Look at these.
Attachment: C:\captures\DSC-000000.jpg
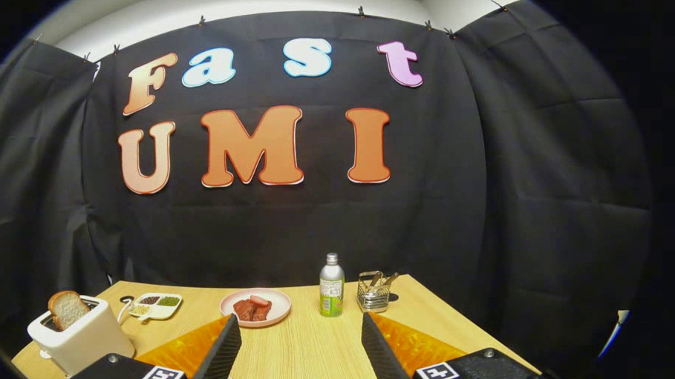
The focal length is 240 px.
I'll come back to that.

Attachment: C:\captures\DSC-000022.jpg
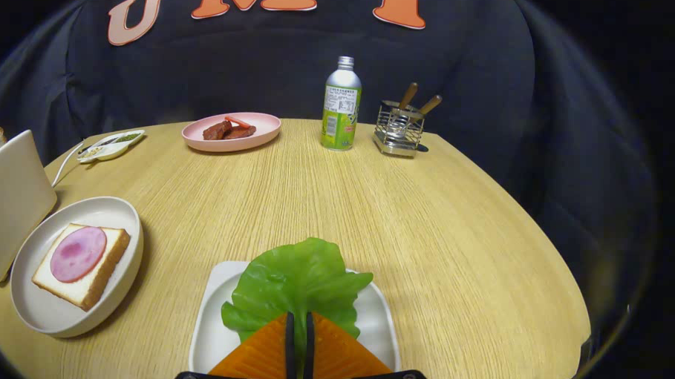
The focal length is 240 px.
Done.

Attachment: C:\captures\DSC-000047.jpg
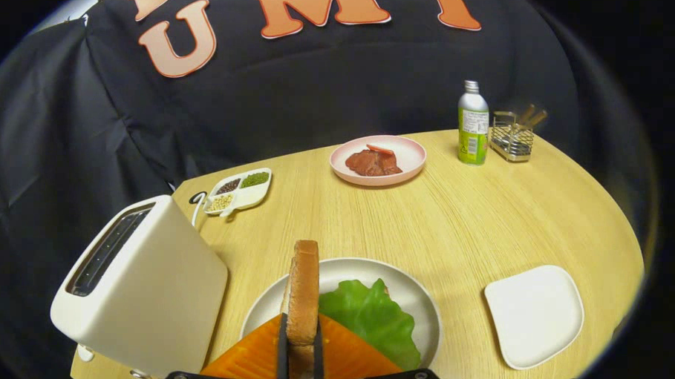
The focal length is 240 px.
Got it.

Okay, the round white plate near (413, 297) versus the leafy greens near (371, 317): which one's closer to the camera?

leafy greens

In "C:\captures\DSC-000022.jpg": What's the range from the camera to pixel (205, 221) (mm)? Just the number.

248

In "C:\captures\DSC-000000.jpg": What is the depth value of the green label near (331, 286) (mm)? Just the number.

559

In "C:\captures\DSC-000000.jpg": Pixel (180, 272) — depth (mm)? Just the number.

795

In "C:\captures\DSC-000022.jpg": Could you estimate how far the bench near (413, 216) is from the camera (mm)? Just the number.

297

